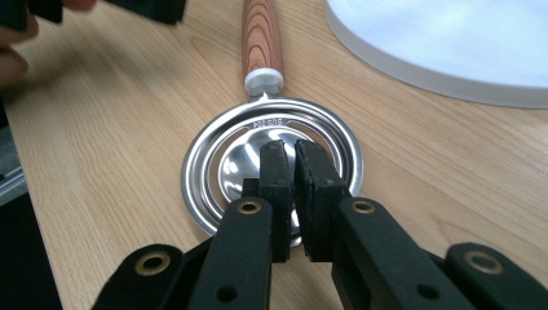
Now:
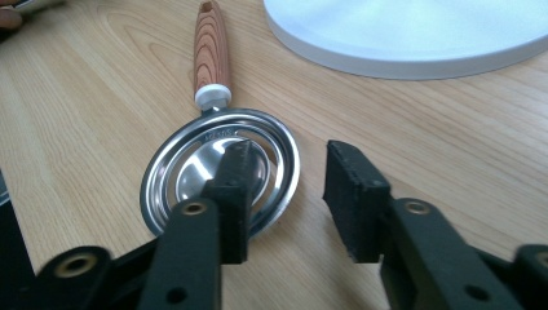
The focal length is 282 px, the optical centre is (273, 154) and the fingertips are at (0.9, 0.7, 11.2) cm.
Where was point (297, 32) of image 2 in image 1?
[365, 35]
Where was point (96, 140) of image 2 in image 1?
[133, 147]
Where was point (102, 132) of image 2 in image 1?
[140, 138]
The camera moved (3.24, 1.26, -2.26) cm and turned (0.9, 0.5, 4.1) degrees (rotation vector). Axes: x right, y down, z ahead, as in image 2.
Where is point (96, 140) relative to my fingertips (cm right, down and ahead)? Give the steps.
Match in image 1: (133, 147)
Lens distortion: small
Corrected for the turn = (133, 147) rotated by (-0.9, -0.5, -4.1) degrees = (130, 162)
Disparity in x = 130 − 96 = 34 px
Pixels from centre = 130 − 273 = -143 px
Depth = (focal length × move right − pixels from centre × move ahead) / disparity = (282 × 3.24 − (-143) × (-2.26)) / 34 = (913.68 − 323.18) / 34 = 590.5 / 34 = 17.4 cm
Right of the camera = (x − centre x) × depth / focal length = (96 − 273) × 17.4 / 282 = -10.9 cm
Down from the camera = (y − centre y) × depth / focal length = (140 − 154) × 17.4 / 282 = -0.9 cm
Offset = (right, down, depth) − fingertips = (-10.9, -0.9, 17.4) − (0.9, 0.7, 11.2) = (-11.8, -1.6, 6.2) cm
Between the fingers? no
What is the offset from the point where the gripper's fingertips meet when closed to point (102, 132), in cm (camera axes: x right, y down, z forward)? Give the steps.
Match in image 1: (140, 138)
Lens distortion: small
Corrected for the turn = (140, 138) rotated by (-0.9, -0.5, -4.1) degrees = (136, 152)
Disparity in x = 136 − 102 = 34 px
Pixels from centre = 136 − 273 = -137 px
Depth = (focal length × move right − pixels from centre × move ahead) / disparity = (282 × 3.24 − (-137) × (-2.26)) / 34 = (913.68 − 309.62) / 34 = 604.06 / 34 = 17.8 cm
Right of the camera = (x − centre x) × depth / focal length = (102 − 273) × 17.8 / 282 = -10.8 cm
Down from the camera = (y − centre y) × depth / focal length = (132 − 154) × 17.8 / 282 = -1.4 cm
Offset = (right, down, depth) − fingertips = (-10.8, -1.4, 17.8) − (0.9, 0.7, 11.2) = (-11.7, -2.1, 6.6) cm
Between the fingers? no
